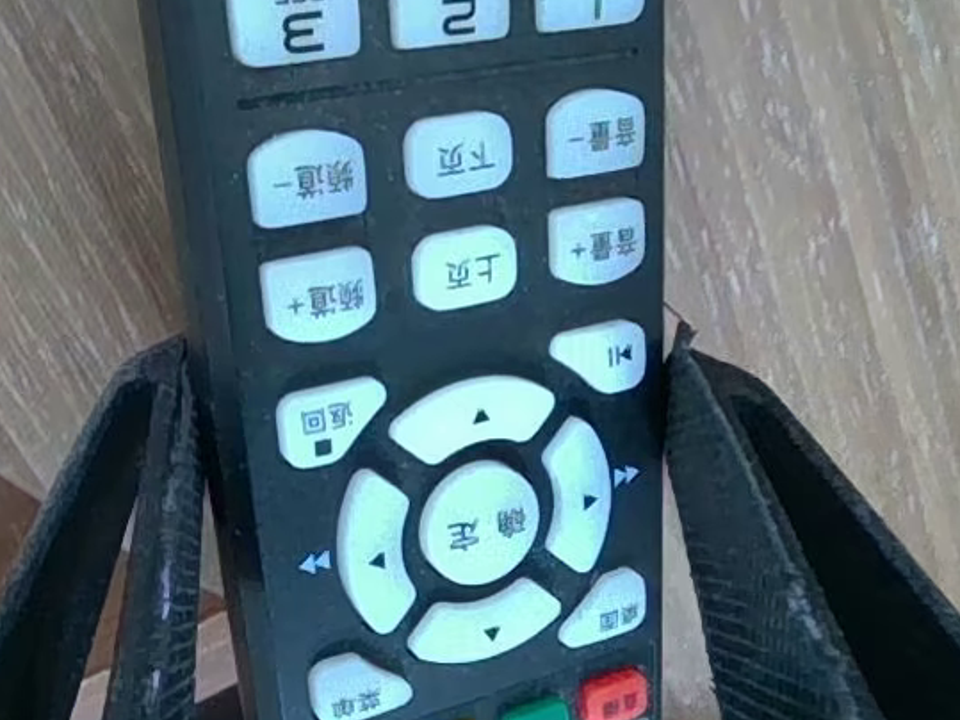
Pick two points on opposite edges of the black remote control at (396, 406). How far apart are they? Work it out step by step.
Actual span ≈ 4.6 cm
Endpoints: (205, 406), (661, 406)
Span in pixels = 661 - 205 = 456 px
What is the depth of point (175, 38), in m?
0.10
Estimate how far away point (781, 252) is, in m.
0.14
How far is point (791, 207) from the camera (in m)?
0.14
